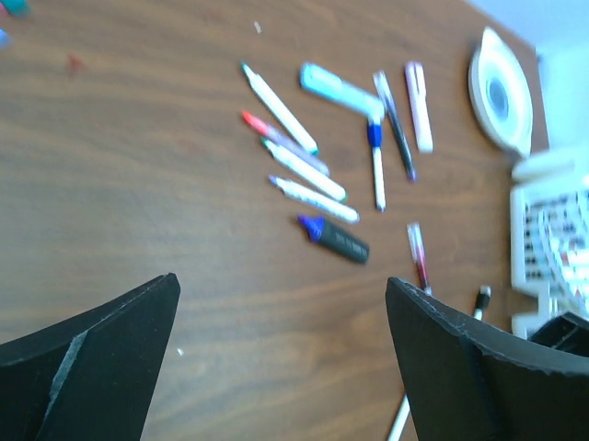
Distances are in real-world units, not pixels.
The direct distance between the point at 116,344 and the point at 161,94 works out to 0.25m.
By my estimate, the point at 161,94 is 0.29m from the camera.
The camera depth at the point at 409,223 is 0.45m.
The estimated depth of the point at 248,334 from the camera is 0.31m.
